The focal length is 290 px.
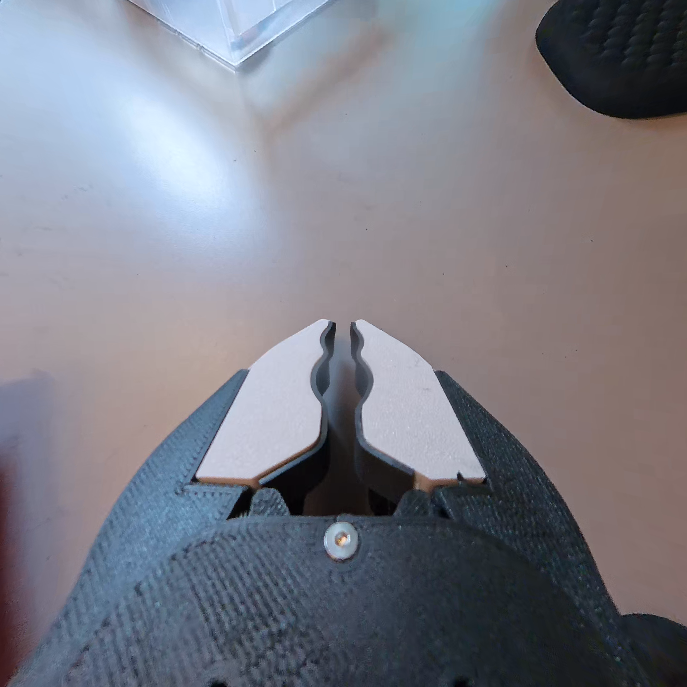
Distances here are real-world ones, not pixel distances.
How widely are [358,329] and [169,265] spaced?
0.122 metres

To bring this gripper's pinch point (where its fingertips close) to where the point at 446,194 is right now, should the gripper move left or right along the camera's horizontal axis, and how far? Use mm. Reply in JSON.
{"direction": "right", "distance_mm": 68}

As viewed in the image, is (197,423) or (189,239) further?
(189,239)

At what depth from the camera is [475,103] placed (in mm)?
216

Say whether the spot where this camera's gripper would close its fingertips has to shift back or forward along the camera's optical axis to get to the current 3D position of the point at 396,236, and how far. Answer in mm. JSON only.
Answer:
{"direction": "forward", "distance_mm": 34}

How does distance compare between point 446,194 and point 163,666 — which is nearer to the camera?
point 163,666

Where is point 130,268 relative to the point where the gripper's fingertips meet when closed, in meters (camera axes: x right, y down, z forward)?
(-0.119, -0.033, 0.018)

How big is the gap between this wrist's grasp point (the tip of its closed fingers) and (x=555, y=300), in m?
0.129

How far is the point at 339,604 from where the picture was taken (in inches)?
1.68

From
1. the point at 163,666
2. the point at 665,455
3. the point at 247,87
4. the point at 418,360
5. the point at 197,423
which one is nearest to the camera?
the point at 163,666

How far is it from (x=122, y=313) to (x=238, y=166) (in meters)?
0.116

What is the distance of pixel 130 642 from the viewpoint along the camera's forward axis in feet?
0.129

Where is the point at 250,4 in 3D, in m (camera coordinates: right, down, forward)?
(-0.059, -0.216, 0.184)

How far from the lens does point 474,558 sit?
1.88 inches

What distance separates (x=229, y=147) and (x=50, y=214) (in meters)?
0.112

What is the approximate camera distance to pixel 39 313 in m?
0.152

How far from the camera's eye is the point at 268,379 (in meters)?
0.091

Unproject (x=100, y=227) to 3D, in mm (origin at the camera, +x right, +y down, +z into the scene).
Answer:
(-142, -68, 169)

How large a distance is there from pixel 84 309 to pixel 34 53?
8.44 inches

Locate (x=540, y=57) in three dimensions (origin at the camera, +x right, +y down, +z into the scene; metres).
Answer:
(0.160, -0.233, 0.235)

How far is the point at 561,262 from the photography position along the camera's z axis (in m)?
0.178

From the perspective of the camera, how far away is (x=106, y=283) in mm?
159

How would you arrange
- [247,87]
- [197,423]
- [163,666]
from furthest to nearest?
[247,87]
[197,423]
[163,666]

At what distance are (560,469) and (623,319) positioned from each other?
98 mm

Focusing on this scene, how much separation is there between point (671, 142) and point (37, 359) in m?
0.432

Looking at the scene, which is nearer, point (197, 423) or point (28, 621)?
point (197, 423)

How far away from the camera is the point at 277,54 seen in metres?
0.221
